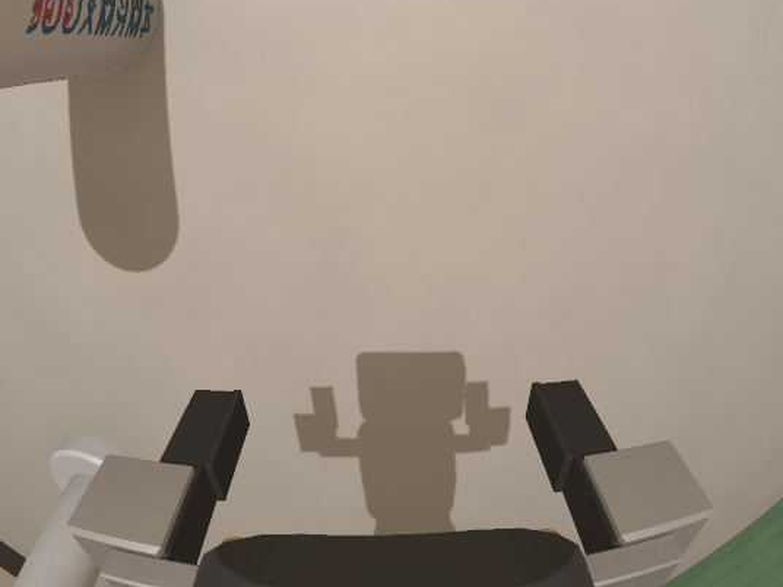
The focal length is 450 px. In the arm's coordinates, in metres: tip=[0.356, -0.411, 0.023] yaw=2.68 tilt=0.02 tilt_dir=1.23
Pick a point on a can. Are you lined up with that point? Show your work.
Can: pixel (22, 8)
Where the gripper would land: (382, 233)
Error right in the picture ≈ -0.092 m
Error up in the picture ≈ 0.099 m
Picture right, in the arm's axes = (cos(yaw), sin(yaw)) = (cos(2.68), sin(2.68)) = (-0.895, 0.445)
Picture up, in the arm's axes = (-sin(yaw), cos(yaw)) = (-0.445, -0.895)
Move = error right × picture right + error up × picture up = -0.092 × (-0.895, 0.445) + 0.099 × (-0.445, -0.895) = (0.038, -0.130) m
Target = tip + move = (0.356, -0.411) + (0.038, -0.130) = (0.394, -0.541) m
Length of the move = √(0.038² + (-0.130)²) = 0.135 m
Lined up (within 0.02 m)? 0.135 ≥ 0.02, so no
